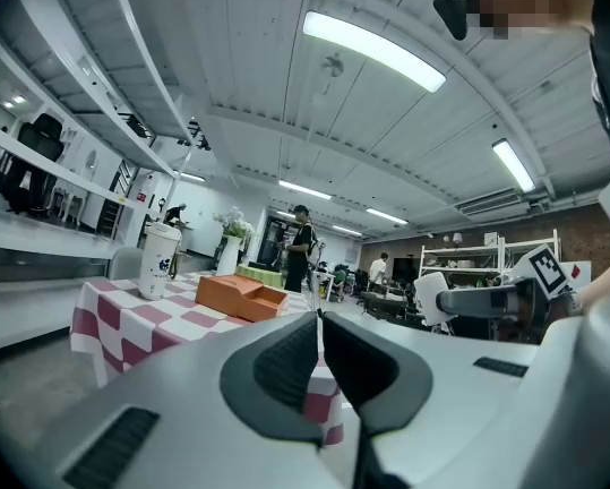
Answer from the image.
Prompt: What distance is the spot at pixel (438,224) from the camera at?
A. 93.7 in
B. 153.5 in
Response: B

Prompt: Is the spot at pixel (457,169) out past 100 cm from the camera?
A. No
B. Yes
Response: B

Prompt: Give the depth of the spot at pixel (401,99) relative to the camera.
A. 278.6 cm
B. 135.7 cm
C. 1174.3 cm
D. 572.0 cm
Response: B

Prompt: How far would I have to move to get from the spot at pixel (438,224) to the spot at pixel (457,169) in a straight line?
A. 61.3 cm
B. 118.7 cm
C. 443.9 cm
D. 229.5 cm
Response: D

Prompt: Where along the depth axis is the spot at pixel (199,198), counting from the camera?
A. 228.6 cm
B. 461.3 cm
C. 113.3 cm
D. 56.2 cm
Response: B

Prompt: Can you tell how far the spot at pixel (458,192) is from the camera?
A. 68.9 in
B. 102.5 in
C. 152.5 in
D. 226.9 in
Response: B

